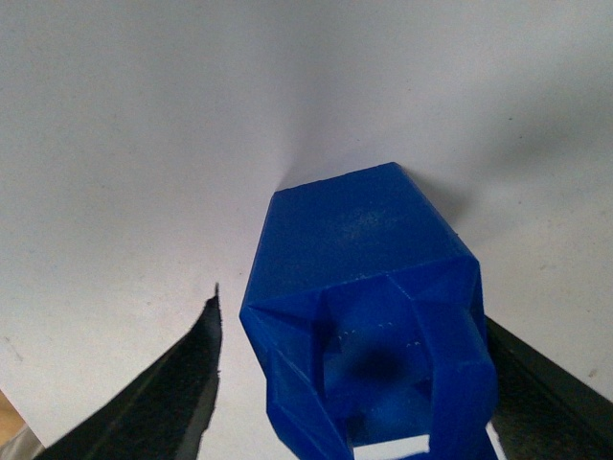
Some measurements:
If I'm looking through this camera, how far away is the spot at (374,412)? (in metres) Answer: The camera is 0.081 metres from the spot at (374,412).
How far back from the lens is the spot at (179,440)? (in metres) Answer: It's about 0.073 metres away.
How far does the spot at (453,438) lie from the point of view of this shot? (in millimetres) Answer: Its depth is about 68 millimetres.
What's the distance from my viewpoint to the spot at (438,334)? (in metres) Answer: Around 0.064 metres.
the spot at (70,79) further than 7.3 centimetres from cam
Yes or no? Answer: Yes.
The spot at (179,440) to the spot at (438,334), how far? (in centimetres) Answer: I get 5.3 centimetres.
